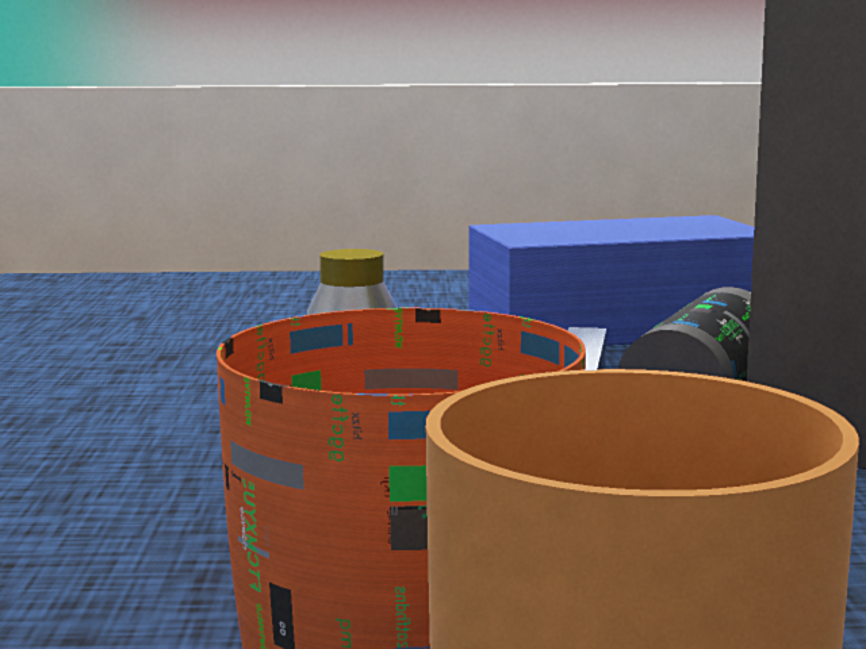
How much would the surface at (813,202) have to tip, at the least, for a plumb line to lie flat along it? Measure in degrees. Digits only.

0

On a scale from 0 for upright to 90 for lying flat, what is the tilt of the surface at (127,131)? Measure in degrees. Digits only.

0

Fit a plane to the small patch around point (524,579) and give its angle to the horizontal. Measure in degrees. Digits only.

89

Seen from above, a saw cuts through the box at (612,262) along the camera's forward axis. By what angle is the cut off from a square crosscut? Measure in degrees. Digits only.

13

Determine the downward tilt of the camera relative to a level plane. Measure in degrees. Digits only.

13

